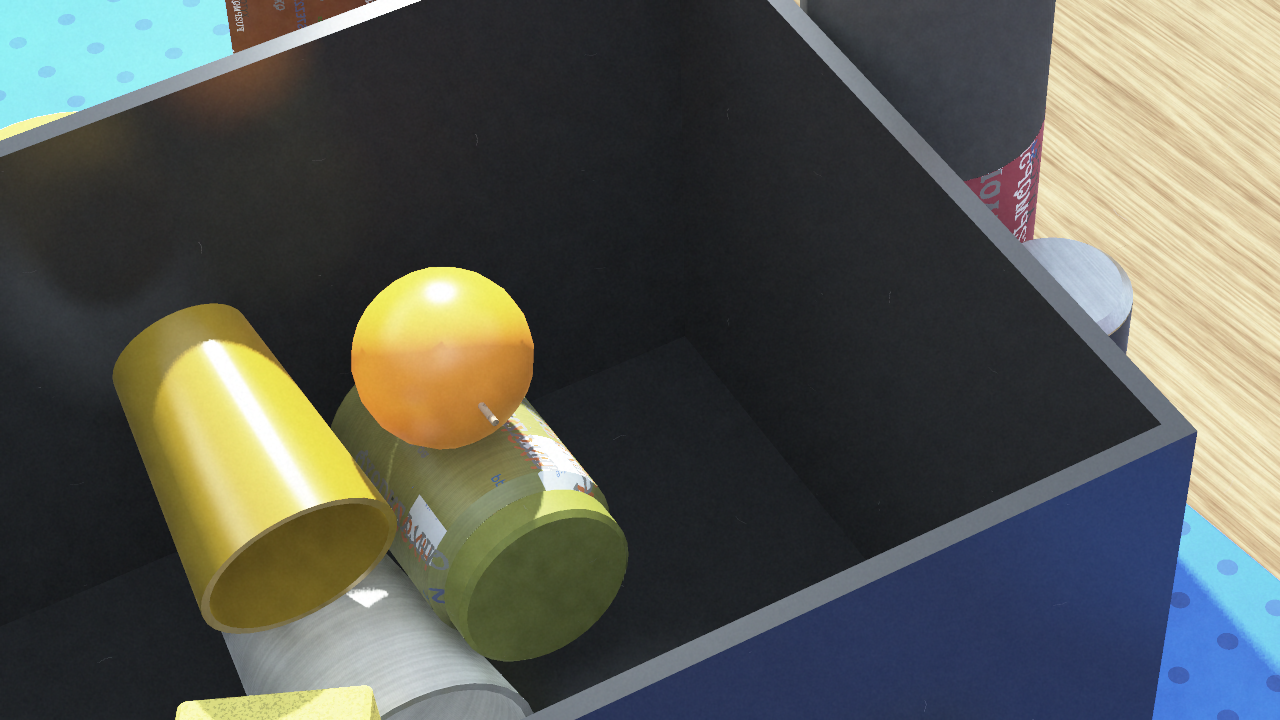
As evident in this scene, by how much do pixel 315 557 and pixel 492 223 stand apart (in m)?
0.159

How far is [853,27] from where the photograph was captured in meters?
1.066

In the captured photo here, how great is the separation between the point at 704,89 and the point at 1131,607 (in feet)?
0.904

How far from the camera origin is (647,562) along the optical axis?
1189mm

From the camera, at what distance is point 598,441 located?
123.1 centimetres

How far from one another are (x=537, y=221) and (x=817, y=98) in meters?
0.153

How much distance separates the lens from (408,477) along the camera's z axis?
1073mm

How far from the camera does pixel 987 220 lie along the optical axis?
99.9 cm

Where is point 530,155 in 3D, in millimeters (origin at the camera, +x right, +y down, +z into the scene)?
(-40, -74, 1156)

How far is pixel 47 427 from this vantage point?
1.120 meters

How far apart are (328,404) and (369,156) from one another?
11.6 centimetres

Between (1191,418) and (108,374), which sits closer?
(108,374)

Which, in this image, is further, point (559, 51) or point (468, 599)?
point (559, 51)

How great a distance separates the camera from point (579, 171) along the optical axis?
1.175m

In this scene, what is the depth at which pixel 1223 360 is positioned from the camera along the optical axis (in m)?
2.421

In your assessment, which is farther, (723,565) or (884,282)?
(723,565)

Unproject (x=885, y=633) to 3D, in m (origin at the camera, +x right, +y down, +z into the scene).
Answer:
(0.071, 0.079, 0.921)

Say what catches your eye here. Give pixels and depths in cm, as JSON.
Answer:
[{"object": "jar", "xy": [496, 530], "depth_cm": 104.5}]
